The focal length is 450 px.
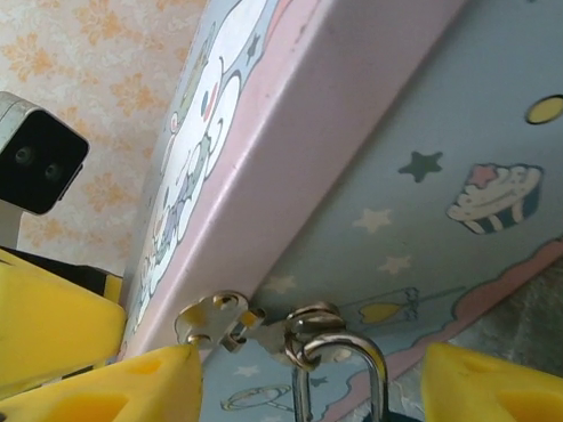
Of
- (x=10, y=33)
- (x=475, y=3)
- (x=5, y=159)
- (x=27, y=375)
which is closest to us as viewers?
(x=475, y=3)

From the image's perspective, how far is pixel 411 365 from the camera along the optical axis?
124mm

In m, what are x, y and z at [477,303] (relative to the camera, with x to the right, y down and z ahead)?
(0.046, 0.022, 0.103)

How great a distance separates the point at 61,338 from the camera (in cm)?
13.1

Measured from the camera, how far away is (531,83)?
0.206 feet

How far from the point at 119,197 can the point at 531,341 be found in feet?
2.015

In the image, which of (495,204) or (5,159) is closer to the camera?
(495,204)

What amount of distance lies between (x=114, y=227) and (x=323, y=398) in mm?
575

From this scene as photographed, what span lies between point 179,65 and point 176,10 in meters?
0.068

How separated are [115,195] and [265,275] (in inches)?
23.46

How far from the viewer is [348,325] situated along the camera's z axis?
10.4 cm

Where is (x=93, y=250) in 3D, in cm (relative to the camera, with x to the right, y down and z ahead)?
(-26.9, 5.6, 65.8)

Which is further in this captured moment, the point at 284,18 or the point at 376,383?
the point at 376,383

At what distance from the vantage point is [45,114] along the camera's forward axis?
19.9 centimetres

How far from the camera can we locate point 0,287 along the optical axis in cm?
12.6

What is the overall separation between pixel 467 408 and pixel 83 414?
0.062 m

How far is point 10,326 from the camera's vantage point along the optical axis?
0.125 m

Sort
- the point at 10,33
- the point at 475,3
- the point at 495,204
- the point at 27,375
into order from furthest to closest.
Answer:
the point at 10,33 > the point at 27,375 > the point at 495,204 > the point at 475,3

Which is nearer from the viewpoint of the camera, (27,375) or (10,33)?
(27,375)

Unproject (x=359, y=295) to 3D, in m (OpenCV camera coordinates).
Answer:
(0.017, 0.018, 0.096)

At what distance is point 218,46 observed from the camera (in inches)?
4.59

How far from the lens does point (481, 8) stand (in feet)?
0.182

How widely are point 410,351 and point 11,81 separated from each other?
60.1cm
